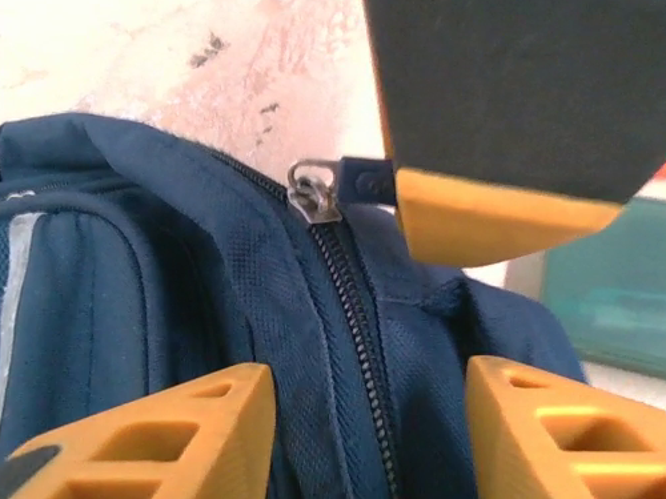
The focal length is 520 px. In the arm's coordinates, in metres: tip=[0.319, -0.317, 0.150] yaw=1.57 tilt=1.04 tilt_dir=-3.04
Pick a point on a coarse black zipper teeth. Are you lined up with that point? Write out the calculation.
Coarse black zipper teeth: pixel (353, 302)
Where the gripper would land if it went straight down: (366, 383)
Error right in the picture ~ -0.002 m
Error up in the picture ~ 0.015 m
Picture right, in the arm's axes = (cos(yaw), sin(yaw)) = (cos(1.57), sin(1.57)) = (0.001, 1.000)
Picture up, in the arm's axes = (-sin(yaw), cos(yaw)) = (-1.000, 0.001)
Move = error right * picture right + error up * picture up = -0.002 * (0.001, 1.000) + 0.015 * (-1.000, 0.001) = (-0.015, -0.002) m
Target = tip + move = (0.319, -0.317) + (-0.015, -0.002) = (0.304, -0.319) m
Length of the move = sqrt((-0.015)**2 + (-0.002)**2) = 0.015 m
Lined up (within 0.02 m)? 0.015 < 0.02, so yes
